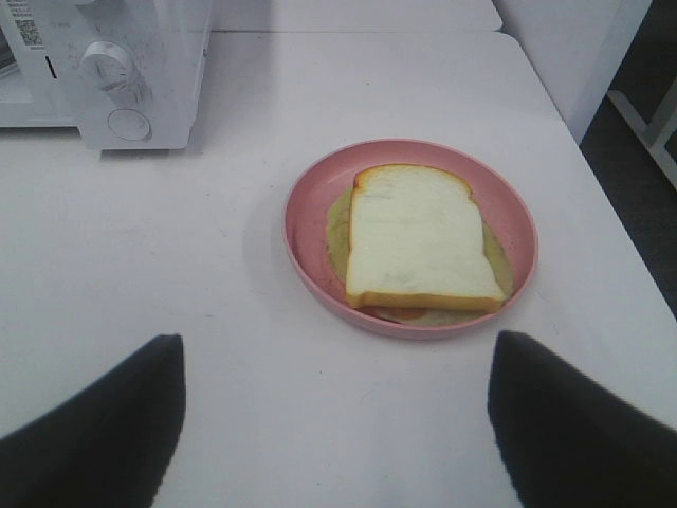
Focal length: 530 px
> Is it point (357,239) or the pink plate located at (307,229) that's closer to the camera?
Point (357,239)
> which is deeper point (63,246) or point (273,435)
Point (63,246)
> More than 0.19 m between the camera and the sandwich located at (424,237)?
Yes
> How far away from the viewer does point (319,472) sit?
0.337 m
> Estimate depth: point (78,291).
0.418 m
